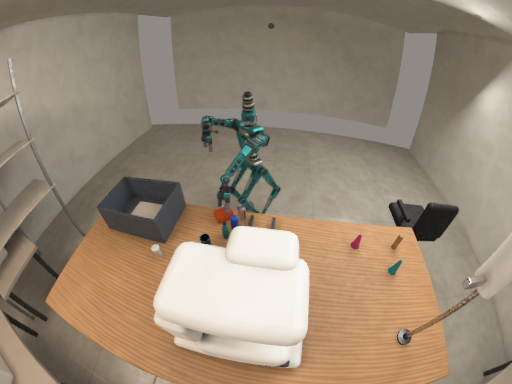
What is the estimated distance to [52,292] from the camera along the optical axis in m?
0.792

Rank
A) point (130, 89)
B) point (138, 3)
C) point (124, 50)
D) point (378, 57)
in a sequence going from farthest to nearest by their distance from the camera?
point (378, 57) → point (130, 89) → point (124, 50) → point (138, 3)

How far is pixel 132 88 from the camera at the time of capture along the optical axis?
3.785 meters

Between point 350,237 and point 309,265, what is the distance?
389 mm

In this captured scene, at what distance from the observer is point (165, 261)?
1134 millimetres

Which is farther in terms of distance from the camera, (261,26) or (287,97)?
(287,97)

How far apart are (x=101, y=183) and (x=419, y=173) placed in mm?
6277

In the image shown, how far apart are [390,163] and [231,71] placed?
15.781 feet

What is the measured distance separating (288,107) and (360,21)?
3.418 metres

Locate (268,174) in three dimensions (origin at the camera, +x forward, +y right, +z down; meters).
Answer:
(1.987, 0.121, -0.170)

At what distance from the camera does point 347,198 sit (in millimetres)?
2759

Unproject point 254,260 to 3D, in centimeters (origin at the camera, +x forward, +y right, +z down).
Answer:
(55.8, -0.4, 19.3)

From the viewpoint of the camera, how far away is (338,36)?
4069mm

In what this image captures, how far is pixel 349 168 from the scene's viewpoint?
338.8 centimetres

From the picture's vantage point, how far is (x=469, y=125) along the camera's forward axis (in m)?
2.005

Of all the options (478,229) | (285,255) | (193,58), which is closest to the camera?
(285,255)

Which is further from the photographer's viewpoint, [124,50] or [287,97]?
[287,97]

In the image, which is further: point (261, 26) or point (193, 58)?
point (193, 58)

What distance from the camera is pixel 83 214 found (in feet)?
7.782

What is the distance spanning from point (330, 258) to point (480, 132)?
3.473 m

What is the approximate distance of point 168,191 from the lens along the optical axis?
1444 mm

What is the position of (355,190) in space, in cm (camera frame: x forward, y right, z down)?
(290.5, 152.7, -2.3)

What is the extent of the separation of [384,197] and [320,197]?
43.64 inches
